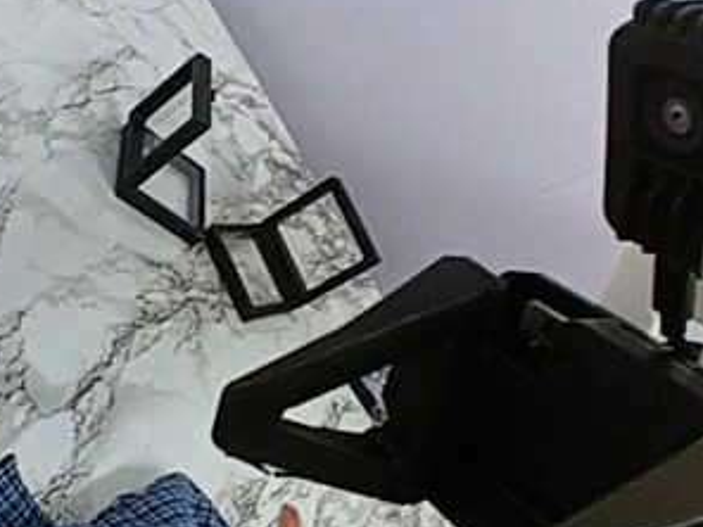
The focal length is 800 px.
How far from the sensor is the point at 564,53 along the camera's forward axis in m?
0.682

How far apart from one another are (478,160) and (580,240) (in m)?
0.117

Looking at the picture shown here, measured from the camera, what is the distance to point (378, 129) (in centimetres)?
75.4

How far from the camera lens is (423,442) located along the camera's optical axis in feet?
0.662

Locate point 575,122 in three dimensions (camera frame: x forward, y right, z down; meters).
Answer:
(0.690, 0.199, -0.127)

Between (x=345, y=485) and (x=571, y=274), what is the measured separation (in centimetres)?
56.3

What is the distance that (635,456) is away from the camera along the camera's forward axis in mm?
169

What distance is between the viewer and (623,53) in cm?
15.7

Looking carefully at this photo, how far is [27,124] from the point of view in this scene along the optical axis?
0.438 metres

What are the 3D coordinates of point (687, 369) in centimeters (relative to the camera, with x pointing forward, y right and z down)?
(17.2, 7.7, 2.2)

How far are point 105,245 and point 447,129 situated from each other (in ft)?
1.255

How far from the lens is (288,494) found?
1.570ft

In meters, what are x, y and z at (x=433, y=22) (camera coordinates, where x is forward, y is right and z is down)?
(0.718, 0.077, -0.223)

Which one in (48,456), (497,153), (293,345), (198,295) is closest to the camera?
(48,456)

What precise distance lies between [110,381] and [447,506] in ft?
0.794

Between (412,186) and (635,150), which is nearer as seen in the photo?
(635,150)

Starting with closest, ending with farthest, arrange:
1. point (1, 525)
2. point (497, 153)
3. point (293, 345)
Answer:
1. point (1, 525)
2. point (293, 345)
3. point (497, 153)

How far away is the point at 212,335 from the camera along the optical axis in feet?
1.615

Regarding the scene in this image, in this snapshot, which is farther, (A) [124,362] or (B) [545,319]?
(A) [124,362]

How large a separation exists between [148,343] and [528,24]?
45.2 centimetres

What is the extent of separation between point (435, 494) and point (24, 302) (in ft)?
0.823

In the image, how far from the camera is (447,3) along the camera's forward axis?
27.98 inches
